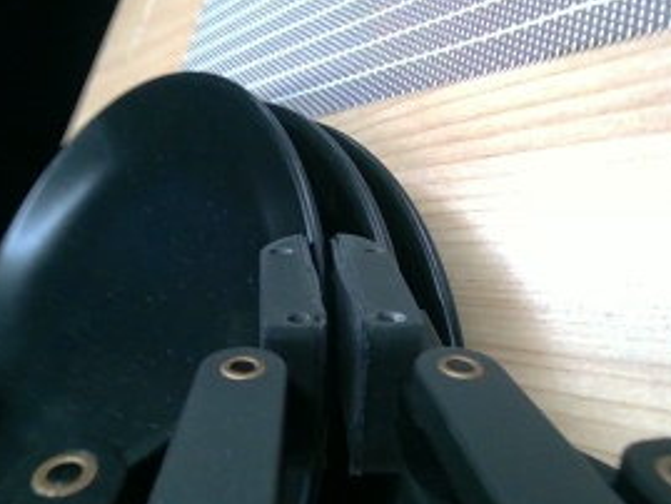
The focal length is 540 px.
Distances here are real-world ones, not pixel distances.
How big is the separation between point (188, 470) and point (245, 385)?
0.050 feet

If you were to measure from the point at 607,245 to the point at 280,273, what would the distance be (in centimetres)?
7.1

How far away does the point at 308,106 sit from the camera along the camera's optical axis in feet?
0.68

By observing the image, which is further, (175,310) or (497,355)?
(175,310)

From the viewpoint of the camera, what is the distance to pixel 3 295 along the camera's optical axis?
0.23 m

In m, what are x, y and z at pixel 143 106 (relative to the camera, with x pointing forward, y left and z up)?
(0.201, 0.074, 0.056)

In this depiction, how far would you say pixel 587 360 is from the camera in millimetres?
113

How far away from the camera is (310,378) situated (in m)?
0.08

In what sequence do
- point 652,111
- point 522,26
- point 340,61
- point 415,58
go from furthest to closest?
point 340,61 → point 415,58 → point 522,26 → point 652,111

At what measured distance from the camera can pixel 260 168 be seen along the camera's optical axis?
159 millimetres

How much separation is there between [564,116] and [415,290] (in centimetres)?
6.6

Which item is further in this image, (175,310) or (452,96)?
(175,310)

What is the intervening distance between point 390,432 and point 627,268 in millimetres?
66

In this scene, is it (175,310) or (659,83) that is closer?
(659,83)

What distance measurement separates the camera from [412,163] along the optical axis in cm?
16.2

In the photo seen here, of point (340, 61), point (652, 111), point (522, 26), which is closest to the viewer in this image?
point (652, 111)

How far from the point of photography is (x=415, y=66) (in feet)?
0.58

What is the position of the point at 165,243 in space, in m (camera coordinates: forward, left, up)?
(0.198, 0.064, 0.003)

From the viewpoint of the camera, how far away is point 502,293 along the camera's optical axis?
13.0cm

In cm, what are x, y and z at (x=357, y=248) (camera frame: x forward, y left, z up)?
(9.8, -0.4, 0.1)

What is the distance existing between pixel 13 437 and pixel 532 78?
8.87 inches

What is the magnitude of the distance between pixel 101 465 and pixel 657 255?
0.11 meters

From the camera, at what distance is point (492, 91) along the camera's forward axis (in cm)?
15.2
